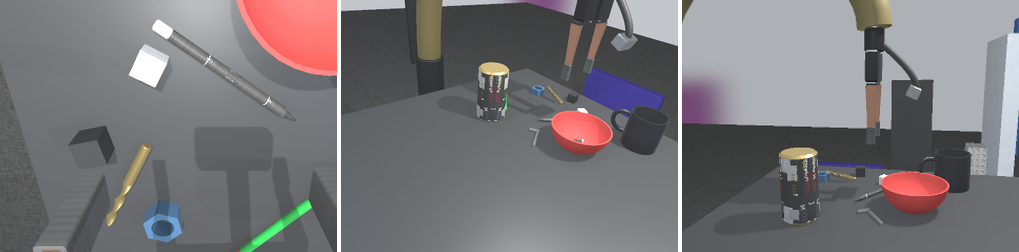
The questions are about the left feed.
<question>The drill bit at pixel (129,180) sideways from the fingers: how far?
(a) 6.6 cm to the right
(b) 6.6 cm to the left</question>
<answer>b</answer>
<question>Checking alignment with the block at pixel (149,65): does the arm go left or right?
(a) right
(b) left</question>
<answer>b</answer>
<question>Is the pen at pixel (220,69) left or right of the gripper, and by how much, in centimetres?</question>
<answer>1.0 cm to the right</answer>
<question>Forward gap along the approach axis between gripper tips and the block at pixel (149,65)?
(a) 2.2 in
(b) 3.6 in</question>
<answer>b</answer>
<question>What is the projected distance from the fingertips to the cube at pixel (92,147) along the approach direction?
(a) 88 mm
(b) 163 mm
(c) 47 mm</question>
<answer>a</answer>
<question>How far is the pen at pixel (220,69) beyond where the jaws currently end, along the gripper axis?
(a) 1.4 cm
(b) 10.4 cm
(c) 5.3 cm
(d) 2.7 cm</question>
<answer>b</answer>
